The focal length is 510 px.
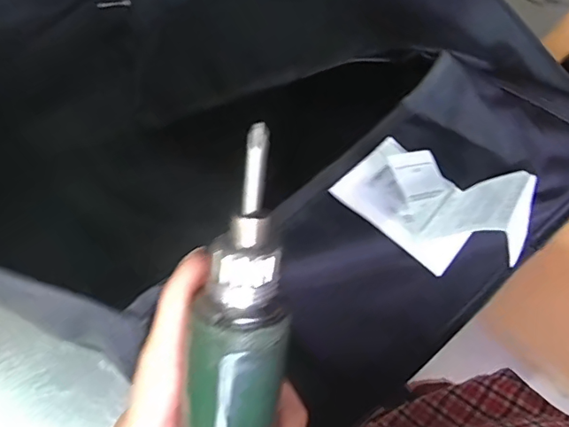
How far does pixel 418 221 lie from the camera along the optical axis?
0.850 feet

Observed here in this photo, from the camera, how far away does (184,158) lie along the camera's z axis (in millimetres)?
414

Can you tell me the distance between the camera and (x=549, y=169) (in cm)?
30.8

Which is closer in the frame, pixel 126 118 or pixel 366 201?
pixel 366 201

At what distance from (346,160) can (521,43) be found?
0.683ft

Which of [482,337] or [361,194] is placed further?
[482,337]

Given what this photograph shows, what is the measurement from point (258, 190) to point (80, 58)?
0.300 meters

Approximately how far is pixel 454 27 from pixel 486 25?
0.025m

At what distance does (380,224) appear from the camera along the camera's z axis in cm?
25.4

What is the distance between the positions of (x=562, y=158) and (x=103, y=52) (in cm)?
35.1

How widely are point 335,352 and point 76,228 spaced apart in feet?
0.691

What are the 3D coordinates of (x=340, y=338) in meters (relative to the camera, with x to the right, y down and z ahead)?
(0.032, 0.070, 0.285)

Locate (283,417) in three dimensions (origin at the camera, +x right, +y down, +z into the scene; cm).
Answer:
(0.1, 9.1, 23.2)

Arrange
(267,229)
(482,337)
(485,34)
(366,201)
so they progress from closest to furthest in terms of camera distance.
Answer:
1. (267,229)
2. (366,201)
3. (485,34)
4. (482,337)

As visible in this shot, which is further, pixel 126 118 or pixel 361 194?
pixel 126 118

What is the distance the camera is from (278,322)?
19.9 cm

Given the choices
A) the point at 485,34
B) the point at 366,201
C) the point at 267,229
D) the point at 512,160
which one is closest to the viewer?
the point at 267,229

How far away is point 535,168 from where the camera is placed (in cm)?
30.4

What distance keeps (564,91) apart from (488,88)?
0.086 metres

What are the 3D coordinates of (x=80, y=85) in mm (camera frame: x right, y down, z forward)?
(-150, -97, 419)

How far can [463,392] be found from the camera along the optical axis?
377mm

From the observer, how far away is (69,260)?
0.379 metres

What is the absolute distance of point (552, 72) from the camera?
1.199 ft
